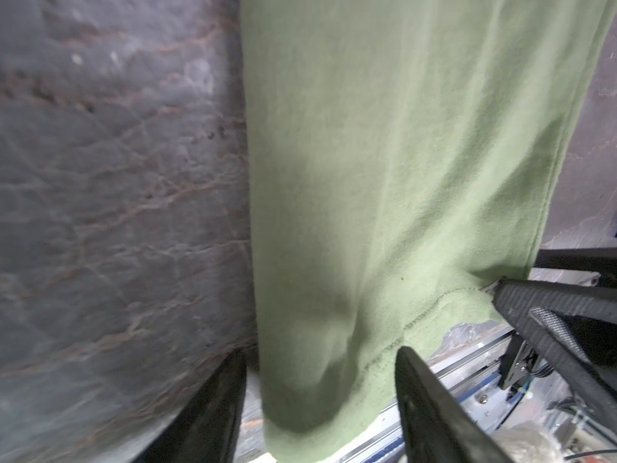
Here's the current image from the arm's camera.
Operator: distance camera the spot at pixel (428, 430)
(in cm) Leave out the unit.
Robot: 6.7
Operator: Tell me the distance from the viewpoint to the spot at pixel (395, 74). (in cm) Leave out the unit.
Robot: 7.5
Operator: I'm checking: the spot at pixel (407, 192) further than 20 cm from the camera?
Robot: no
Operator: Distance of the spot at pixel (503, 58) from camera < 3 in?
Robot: no
